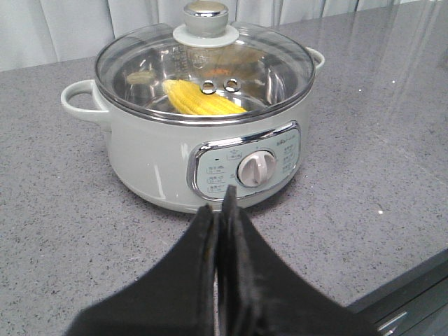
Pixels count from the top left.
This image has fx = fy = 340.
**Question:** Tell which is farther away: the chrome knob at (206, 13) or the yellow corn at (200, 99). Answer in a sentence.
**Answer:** Checking the chrome knob at (206, 13) against the yellow corn at (200, 99), the farther from the camera turns out to be the yellow corn.

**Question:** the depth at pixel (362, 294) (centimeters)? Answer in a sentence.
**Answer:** The distance between the lens and pixel (362, 294) is 32 cm.

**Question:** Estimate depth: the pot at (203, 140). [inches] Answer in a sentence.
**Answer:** The camera sees the pot at (203, 140) at a depth of 12 in.

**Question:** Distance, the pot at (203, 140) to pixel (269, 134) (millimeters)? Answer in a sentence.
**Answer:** Between the pot at (203, 140) and pixel (269, 134), the distance is 62 mm.

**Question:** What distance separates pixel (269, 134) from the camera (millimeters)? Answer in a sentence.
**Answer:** Pixel (269, 134) lies at roughly 313 mm from the camera.

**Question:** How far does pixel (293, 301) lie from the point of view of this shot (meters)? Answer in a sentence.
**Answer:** Looking through the camera, pixel (293, 301) is about 0.06 m away.

